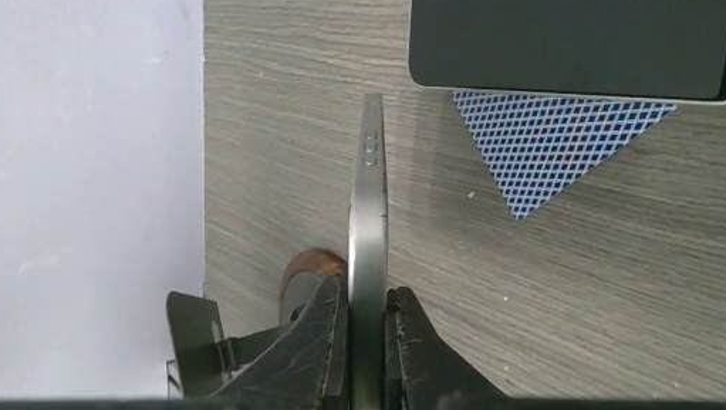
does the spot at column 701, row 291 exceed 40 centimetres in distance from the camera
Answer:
no
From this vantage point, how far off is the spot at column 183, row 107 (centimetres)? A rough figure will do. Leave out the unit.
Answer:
54
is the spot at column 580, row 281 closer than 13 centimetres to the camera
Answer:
no
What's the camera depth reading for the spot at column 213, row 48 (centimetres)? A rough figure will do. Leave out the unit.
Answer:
44
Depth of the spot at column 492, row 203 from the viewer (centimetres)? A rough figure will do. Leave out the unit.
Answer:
25
